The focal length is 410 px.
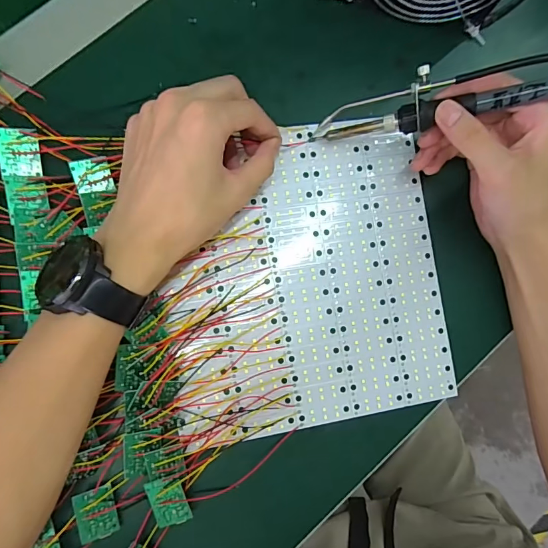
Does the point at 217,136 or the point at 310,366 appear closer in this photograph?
the point at 217,136

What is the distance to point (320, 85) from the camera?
0.354 metres

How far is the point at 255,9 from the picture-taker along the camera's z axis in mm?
360

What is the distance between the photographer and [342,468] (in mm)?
330

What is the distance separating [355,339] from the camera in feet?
1.085

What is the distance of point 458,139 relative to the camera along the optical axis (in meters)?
0.298

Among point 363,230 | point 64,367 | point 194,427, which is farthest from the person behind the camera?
point 363,230

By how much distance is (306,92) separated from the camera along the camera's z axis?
35.4 cm

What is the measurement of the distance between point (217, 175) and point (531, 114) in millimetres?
222

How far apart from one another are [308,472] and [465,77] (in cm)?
32.3

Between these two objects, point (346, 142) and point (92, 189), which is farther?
point (346, 142)

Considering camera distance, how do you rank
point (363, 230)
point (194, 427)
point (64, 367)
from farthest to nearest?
point (363, 230)
point (194, 427)
point (64, 367)

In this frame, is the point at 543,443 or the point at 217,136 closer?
the point at 217,136

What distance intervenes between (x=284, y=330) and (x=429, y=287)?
12.8 cm

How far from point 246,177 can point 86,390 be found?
0.565 ft

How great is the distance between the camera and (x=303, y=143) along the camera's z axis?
34.7 centimetres

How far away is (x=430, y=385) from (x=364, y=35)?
0.972ft

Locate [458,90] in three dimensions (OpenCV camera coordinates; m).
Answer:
(0.132, -0.129, 0.309)

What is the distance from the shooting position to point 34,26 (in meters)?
0.340

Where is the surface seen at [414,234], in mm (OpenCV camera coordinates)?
(118, -31, 352)

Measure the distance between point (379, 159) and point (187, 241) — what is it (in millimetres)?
183

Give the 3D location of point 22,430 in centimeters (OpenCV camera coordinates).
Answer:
(-14.4, 9.0, 22.9)

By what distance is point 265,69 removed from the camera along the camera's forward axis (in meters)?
0.352
